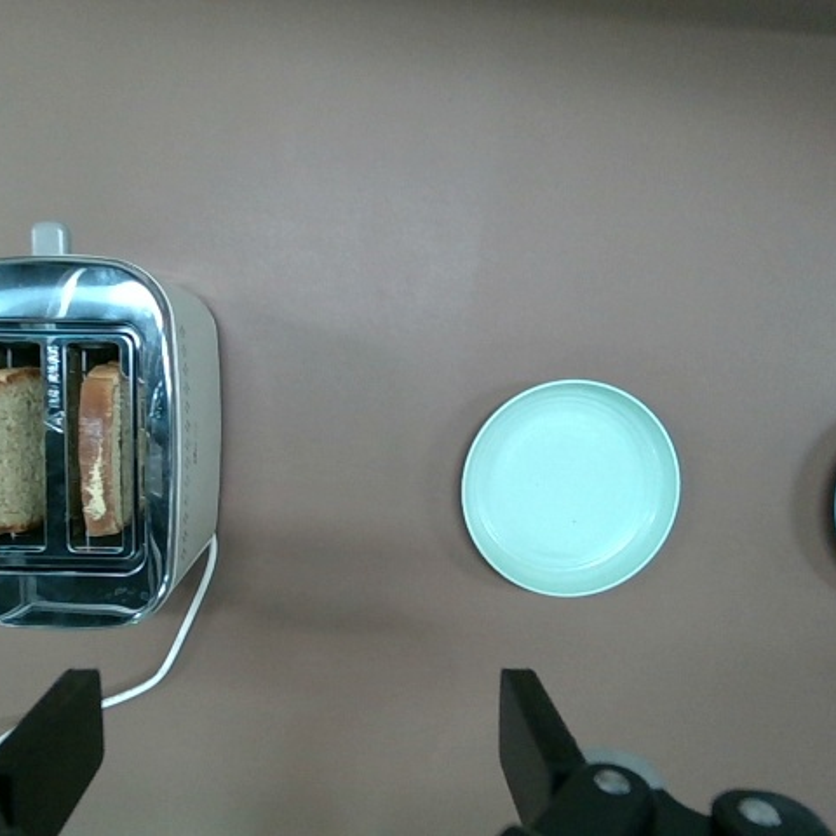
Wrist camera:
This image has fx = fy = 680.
Operator: To get the toaster more centred, should the arm rotate the camera a bit left?
Robot: Yes
Operator: On which side of the toaster, right or left as the camera sees it, should a brace go so it doesn't tip when the gripper pushes it sideways?
Robot: Left
